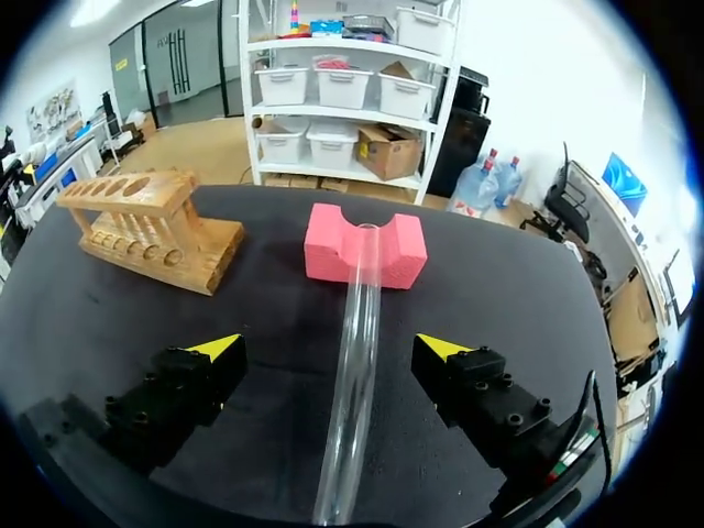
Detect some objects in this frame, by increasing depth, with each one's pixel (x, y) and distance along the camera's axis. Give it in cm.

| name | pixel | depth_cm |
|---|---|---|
| pink foam block | [331, 245] | 15.0 |
| white plastic bin | [407, 98] | 97.5 |
| white plastic bin | [342, 88] | 98.7 |
| white plastic bin | [278, 86] | 99.7 |
| large plastic water bottle | [476, 188] | 116.9 |
| cardboard box | [391, 152] | 121.8 |
| white plastic bin | [332, 144] | 126.9 |
| white plastic bin | [282, 141] | 129.0 |
| large plastic water bottle | [509, 179] | 137.5 |
| cardboard box | [339, 185] | 150.0 |
| cardboard box | [275, 179] | 152.2 |
| cardboard box | [296, 180] | 152.5 |

